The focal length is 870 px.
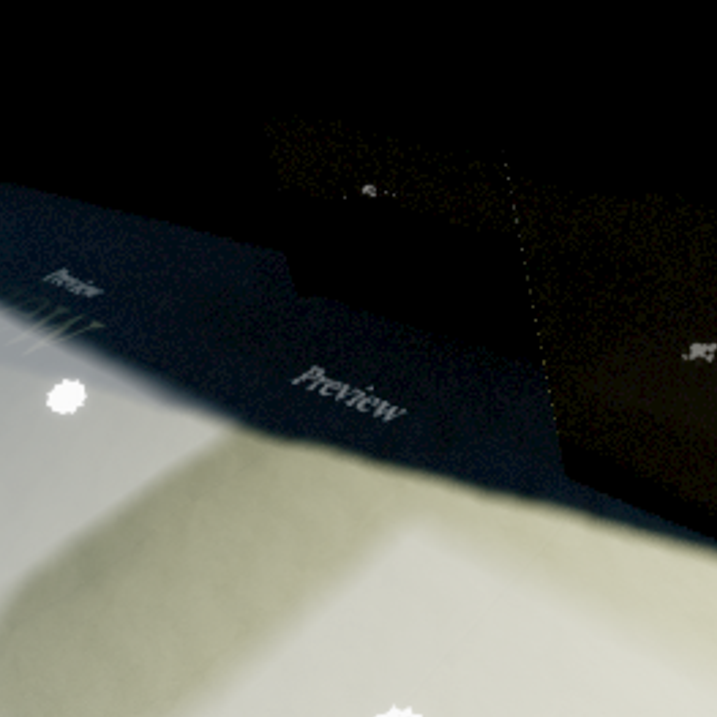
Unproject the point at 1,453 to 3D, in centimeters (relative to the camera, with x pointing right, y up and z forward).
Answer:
(-144, -33, 405)

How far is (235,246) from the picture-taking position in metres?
5.48

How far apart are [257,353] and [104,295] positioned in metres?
1.50

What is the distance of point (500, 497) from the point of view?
2.93 metres

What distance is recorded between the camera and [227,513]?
10.7ft

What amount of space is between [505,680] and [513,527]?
0.52 meters

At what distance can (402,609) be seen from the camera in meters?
2.68

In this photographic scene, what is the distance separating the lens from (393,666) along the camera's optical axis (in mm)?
2520

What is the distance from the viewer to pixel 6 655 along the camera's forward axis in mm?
2993

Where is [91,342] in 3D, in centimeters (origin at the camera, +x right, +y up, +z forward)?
(-132, 14, 476)

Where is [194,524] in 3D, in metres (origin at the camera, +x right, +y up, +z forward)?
(-0.52, -0.52, 3.26)

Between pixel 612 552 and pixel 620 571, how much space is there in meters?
0.07

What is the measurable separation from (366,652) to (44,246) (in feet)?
15.2

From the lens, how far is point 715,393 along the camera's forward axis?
7.31ft

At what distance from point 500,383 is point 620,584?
1126 millimetres

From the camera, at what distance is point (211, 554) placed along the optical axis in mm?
3104

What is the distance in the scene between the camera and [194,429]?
3.79 m
